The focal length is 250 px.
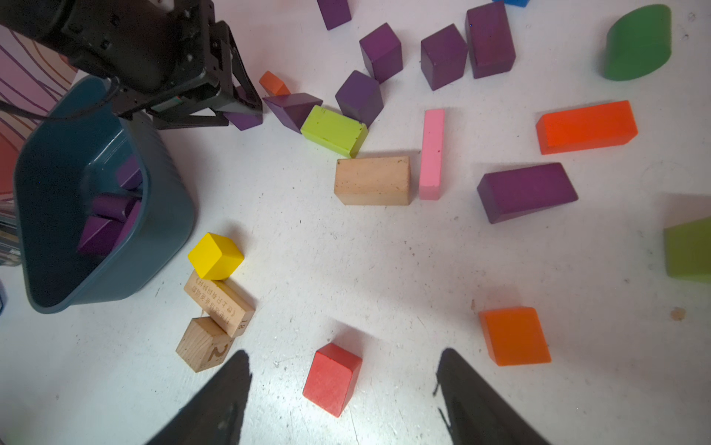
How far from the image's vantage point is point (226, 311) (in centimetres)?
23.0

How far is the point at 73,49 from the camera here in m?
0.15

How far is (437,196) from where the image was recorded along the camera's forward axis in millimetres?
203

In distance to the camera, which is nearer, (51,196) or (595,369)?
(595,369)

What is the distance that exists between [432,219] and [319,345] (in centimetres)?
13.8

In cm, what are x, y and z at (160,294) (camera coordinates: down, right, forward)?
(7.6, -20.3, 27.7)

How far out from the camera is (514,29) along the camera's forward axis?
226 mm

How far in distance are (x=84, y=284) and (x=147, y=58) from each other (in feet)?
0.61

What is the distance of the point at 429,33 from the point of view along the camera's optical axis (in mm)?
253

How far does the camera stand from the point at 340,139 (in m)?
0.24

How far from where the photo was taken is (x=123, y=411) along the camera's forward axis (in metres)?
0.26

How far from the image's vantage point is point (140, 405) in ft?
0.82

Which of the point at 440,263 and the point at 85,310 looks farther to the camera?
the point at 85,310

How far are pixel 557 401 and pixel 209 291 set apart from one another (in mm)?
282

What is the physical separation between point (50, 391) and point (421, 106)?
51.4cm

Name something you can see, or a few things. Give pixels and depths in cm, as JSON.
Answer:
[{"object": "red block", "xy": [333, 379], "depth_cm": 17.5}]

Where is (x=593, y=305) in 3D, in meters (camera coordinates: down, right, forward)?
(0.051, 0.166, 0.165)

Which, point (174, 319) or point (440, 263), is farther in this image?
point (174, 319)
